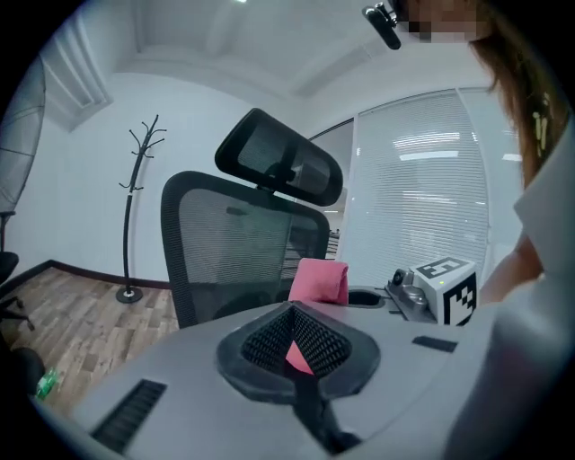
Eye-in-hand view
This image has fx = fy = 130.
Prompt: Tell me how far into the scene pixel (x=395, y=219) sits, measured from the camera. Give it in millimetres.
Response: Around 881 millimetres

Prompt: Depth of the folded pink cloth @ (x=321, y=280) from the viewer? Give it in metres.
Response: Around 0.146 metres

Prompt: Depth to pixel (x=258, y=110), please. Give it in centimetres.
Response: Around 22.9 centimetres

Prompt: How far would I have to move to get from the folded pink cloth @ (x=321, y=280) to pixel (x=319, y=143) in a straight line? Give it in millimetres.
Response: Around 2116 millimetres

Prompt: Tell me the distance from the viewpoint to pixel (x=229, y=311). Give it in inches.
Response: Around 10.9 inches

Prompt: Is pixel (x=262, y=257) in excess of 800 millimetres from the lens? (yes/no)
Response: No

